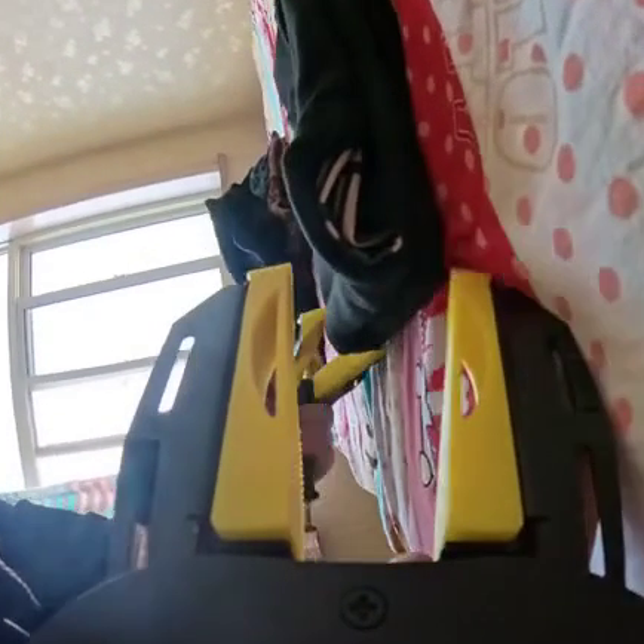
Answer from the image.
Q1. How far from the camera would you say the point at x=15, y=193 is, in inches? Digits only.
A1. 63.2

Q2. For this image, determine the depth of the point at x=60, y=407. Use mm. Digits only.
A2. 1660

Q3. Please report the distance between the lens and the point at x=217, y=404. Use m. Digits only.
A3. 0.082

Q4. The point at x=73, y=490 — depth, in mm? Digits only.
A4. 1378

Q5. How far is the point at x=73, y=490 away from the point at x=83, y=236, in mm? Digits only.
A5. 1131

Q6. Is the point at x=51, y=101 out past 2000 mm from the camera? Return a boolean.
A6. False

